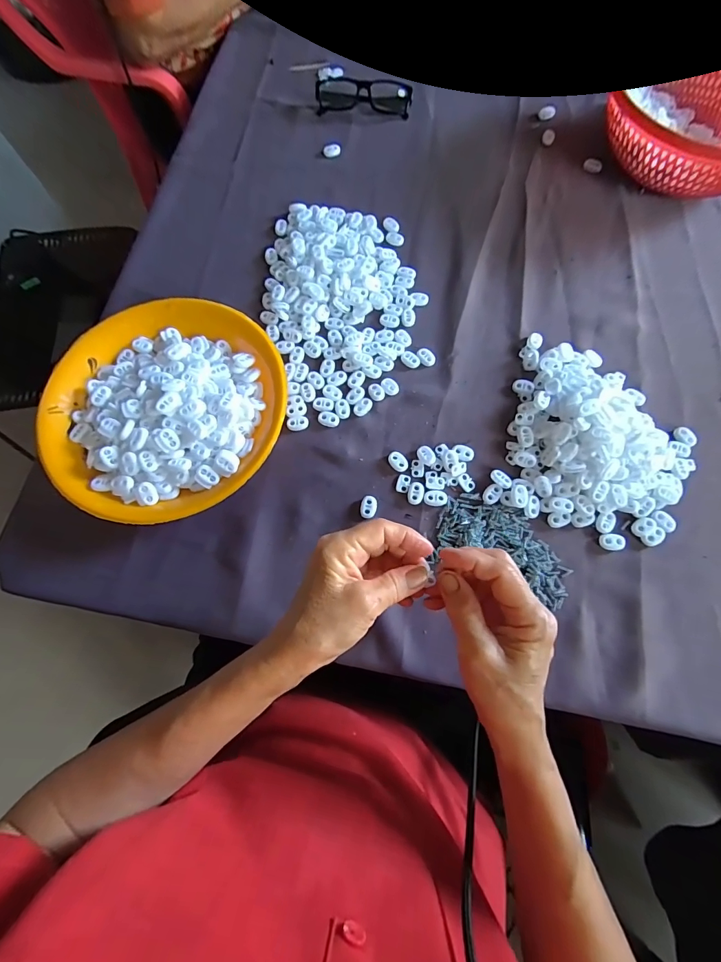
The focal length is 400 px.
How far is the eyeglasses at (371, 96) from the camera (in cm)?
54.8
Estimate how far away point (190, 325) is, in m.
0.38
